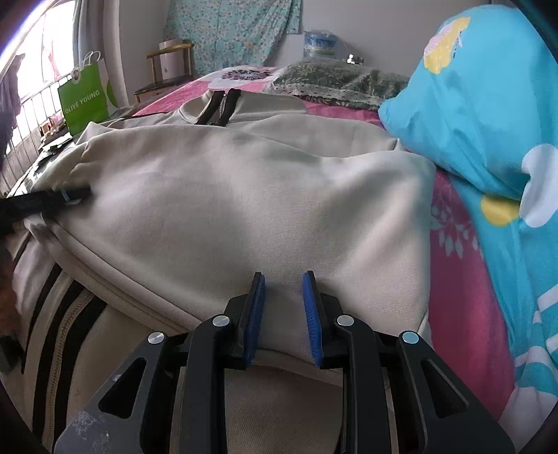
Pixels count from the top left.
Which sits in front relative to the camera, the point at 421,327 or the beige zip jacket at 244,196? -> The point at 421,327 is closest.
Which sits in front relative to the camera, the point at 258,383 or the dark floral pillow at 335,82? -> The point at 258,383 is closest.
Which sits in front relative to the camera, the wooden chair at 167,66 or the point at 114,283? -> The point at 114,283 is closest.
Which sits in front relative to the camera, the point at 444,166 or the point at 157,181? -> The point at 157,181 is closest.
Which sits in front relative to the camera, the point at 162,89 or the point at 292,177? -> The point at 292,177 is closest.
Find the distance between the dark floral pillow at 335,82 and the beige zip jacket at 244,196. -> Somewhere around 384 mm.
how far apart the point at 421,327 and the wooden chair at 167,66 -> My estimate is 2042 mm.
